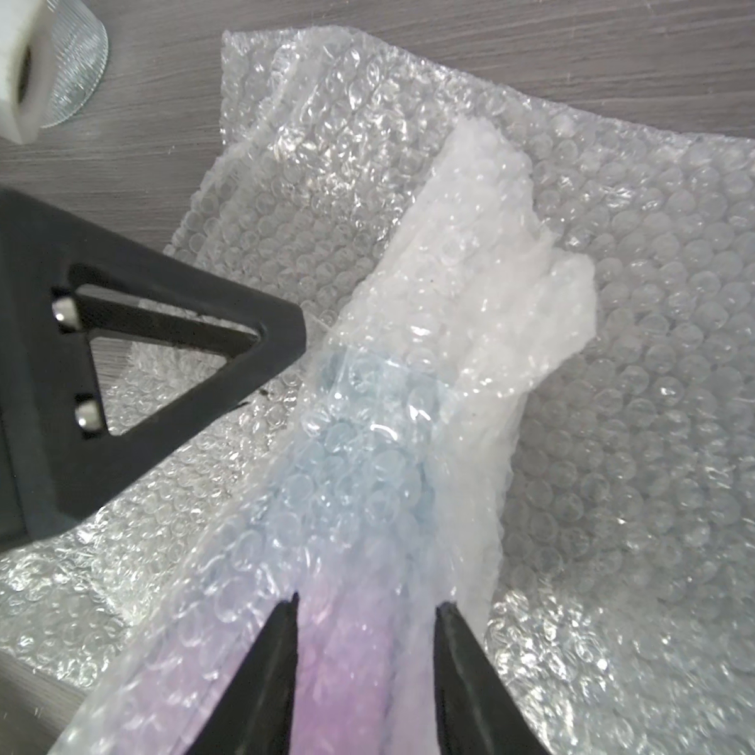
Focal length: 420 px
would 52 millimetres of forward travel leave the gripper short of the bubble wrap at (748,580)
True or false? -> False
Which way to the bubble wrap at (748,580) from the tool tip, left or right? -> Right
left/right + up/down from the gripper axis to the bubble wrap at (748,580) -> Right: 117 millimetres; down: 24 millimetres
